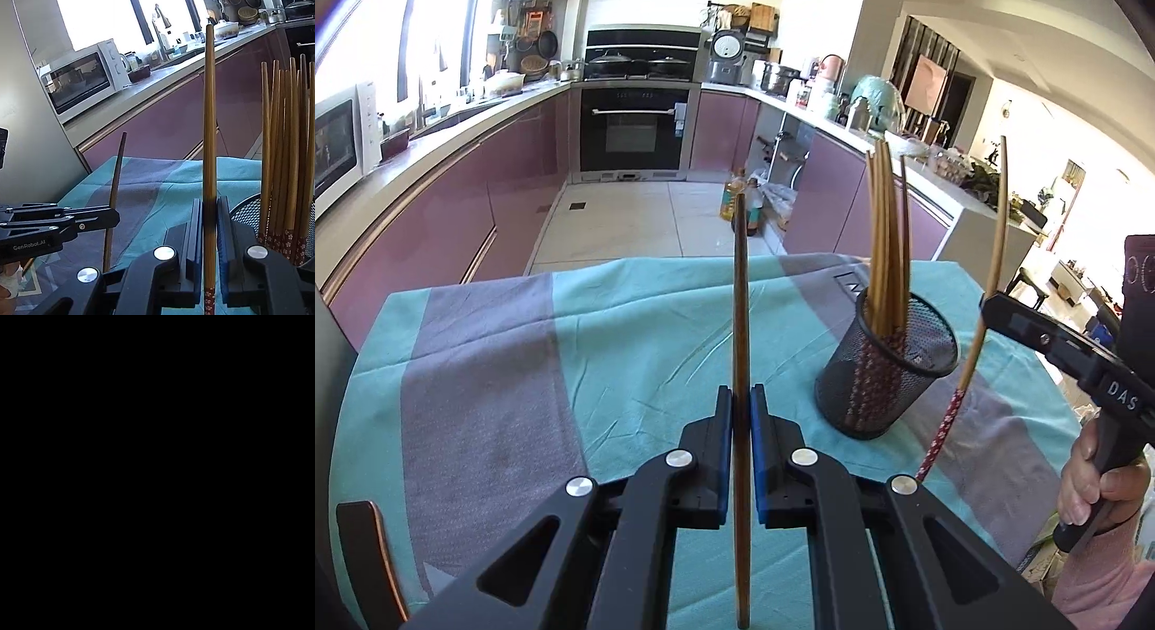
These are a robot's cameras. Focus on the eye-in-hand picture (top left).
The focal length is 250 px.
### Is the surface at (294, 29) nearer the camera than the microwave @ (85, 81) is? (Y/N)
N

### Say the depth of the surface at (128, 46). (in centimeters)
162.7cm

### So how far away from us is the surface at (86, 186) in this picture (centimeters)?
54.7cm

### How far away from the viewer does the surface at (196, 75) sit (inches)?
44.5in

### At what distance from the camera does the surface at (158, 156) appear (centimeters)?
99.6cm

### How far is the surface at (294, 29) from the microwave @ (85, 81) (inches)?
74.8in

